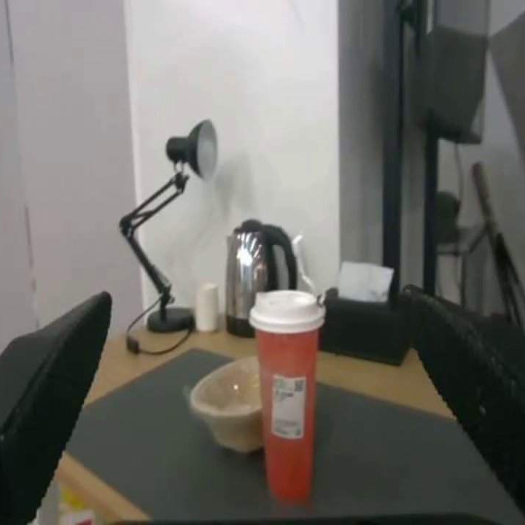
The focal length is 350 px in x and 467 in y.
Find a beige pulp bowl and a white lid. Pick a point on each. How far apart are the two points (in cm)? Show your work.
Beige pulp bowl: pixel (224, 399), depth ≈ 58.8 cm
White lid: pixel (281, 310), depth ≈ 40.0 cm
Gap in the image plane ≈ 14.5 cm
Depth gap = 58.8 − 40.0 = 18.8 cm
Straight-line distance = √(gap in the image plane² + depth gap²) = √(14.5² + 18.8²) = 23.7 cm
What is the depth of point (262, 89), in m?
1.026
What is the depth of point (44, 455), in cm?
8.1
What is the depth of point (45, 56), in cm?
126.8
